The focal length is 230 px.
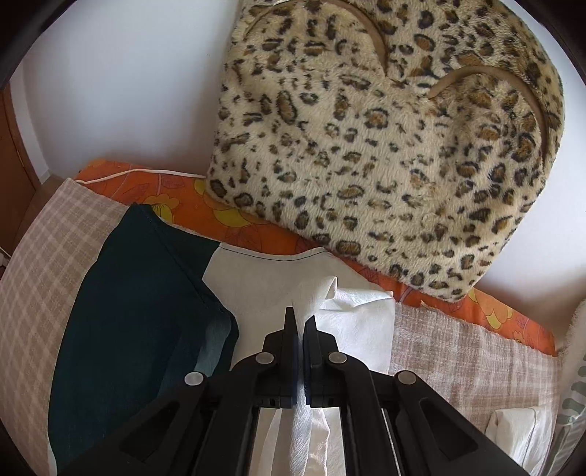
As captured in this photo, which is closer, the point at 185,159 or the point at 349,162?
the point at 349,162

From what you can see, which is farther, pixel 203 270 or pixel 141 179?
pixel 141 179

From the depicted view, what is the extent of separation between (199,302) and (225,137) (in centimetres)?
17.0

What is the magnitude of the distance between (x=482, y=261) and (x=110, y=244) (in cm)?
40.9

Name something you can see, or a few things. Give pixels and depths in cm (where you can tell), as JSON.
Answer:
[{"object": "orange floral pillow", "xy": [256, 227], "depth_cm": 25.1}, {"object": "bed", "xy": [457, 352], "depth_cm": 19.1}, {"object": "heart-shaped leopard-print cushion", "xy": [384, 147], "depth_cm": 17.4}, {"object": "plain white wall", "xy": [128, 92]}]

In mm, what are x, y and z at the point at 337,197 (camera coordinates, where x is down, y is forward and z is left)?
(-54, 212, -42)

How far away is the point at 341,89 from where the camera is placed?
15.4 cm

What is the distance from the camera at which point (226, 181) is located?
0.236 metres

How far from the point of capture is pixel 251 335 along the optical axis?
6.98 inches

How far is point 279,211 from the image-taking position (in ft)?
0.763

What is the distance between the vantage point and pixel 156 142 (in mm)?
310

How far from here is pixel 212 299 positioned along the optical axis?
17.3 cm

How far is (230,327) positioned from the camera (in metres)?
0.170

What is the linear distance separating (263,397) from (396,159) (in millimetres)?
202

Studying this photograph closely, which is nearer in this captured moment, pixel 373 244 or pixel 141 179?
pixel 373 244

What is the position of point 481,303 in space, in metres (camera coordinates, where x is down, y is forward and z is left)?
(0.077, 0.244, -0.281)

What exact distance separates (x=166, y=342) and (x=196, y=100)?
1.038 feet

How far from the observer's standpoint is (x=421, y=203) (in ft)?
0.623
